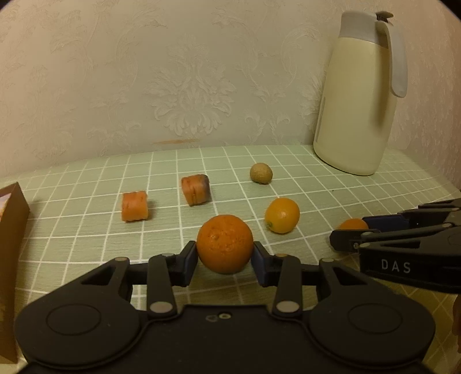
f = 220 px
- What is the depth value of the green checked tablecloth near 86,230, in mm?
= 189
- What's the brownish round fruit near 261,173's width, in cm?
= 2.9
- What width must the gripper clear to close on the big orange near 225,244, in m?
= 0.039
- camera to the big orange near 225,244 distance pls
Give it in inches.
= 5.3
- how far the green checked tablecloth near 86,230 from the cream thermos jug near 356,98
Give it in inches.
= 15.1
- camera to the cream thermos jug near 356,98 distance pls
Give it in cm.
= 24.5
